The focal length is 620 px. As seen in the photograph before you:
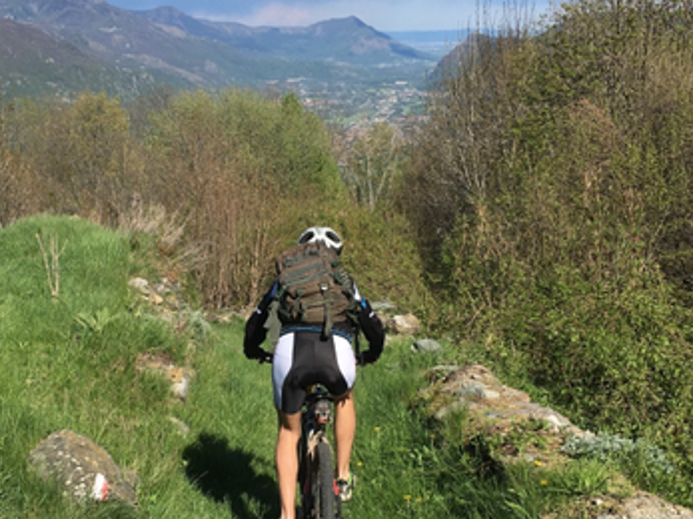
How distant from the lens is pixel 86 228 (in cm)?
1198

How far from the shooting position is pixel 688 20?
62.4 feet

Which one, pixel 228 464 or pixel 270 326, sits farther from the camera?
pixel 228 464

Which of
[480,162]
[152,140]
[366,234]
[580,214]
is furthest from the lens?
[152,140]

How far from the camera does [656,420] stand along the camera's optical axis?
6677 mm

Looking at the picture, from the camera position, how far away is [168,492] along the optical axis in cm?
472

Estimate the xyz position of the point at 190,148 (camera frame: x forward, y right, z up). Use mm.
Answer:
(19749, -4993, 3478)

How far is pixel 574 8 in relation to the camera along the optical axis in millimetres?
19718

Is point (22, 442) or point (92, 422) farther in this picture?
point (92, 422)

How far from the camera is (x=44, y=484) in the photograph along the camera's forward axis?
3.68m

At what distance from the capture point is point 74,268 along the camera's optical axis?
9995mm

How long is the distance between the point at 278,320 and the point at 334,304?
1.43 feet

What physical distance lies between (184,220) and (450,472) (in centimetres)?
1172

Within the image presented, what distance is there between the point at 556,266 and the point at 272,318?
725cm

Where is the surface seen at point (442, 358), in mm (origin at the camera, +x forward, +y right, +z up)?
(9439, 1412, -1506)

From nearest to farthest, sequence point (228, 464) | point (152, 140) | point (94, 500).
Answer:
point (94, 500)
point (228, 464)
point (152, 140)

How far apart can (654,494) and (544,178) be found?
951cm

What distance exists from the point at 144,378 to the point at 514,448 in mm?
4104

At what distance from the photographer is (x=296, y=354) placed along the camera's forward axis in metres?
4.15

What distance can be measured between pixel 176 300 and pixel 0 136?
2074 centimetres

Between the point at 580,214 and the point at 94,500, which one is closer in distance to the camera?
the point at 94,500

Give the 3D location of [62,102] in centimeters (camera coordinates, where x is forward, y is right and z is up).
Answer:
(7383, -3417, 1869)

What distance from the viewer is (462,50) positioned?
28.8 meters
